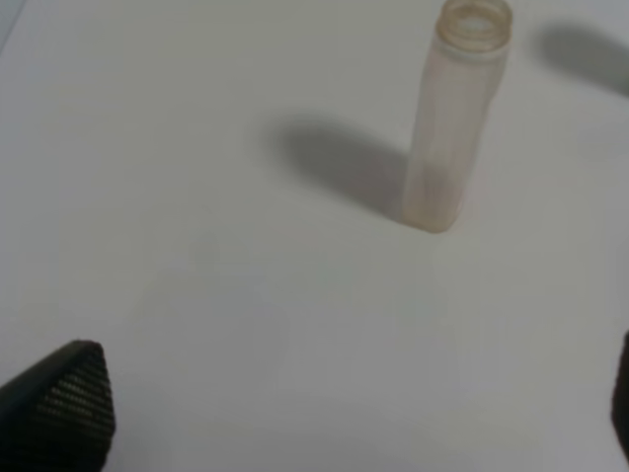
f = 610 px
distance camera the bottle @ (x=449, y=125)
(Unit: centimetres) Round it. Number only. 36
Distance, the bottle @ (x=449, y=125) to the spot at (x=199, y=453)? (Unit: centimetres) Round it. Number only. 23
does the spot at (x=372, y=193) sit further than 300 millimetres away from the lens yes
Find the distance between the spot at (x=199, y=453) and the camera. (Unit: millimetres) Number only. 334
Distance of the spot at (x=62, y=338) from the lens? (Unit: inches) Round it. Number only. 15
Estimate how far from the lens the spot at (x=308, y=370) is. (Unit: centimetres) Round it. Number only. 36
